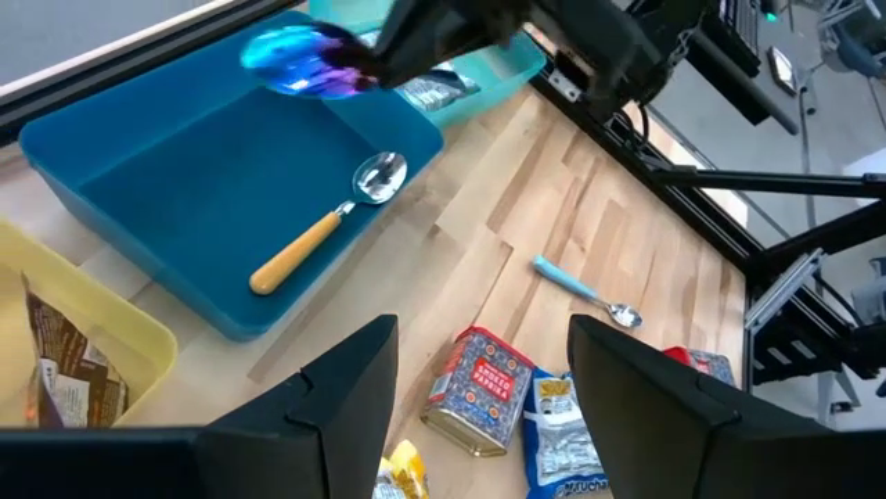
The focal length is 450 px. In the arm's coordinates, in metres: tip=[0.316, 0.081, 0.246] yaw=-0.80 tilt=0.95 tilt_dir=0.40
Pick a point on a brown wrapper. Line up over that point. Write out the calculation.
Brown wrapper: at (50, 356)
Where the gripper would land: (294, 443)
Offset right in the picture ≈ -0.127 m
Offset up in the picture ≈ 0.020 m
Picture right, in the arm's axes = (cos(yaw), sin(yaw)) = (cos(-0.80), sin(-0.80)) = (0.697, -0.717)
Picture up, in the arm's axes = (-sin(yaw), cos(yaw)) = (0.717, 0.697)
Move = offset right * picture right + offset up * picture up = -0.127 * (0.697, -0.717) + 0.020 * (0.717, 0.697) = (-0.074, 0.105) m
New position = tip + move = (0.316, 0.081) + (-0.074, 0.105) = (0.242, 0.186) m
Distance to move = sqrt((-0.074)^2 + 0.105^2) = 0.128 m
Already lined up (within 0.02 m)? 0.128 >= 0.02, so no
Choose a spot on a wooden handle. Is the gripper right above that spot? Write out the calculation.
Wooden handle: at (321, 226)
Where the gripper would land: (294, 443)
Offset right in the picture ≈ -0.007 m, ignoring height (the point only appears right of the landing spot because of the viewpoint)
Offset up in the picture ≈ 0.170 m
Picture right, in the arm's axes = (cos(yaw), sin(yaw)) = (cos(-0.80), sin(-0.80)) = (0.697, -0.717)
Picture up, in the arm's axes = (-sin(yaw), cos(yaw)) = (0.717, 0.697)
Move = offset right * picture right + offset up * picture up = -0.007 * (0.697, -0.717) + 0.170 * (0.717, 0.697) = (0.117, 0.124) m
New position = tip + move = (0.316, 0.081) + (0.117, 0.124) = (0.433, 0.205) m
Distance to move = sqrt(0.117^2 + 0.124^2) = 0.170 m
Lined up (within 0.02 m)? 0.170 >= 0.02, so no
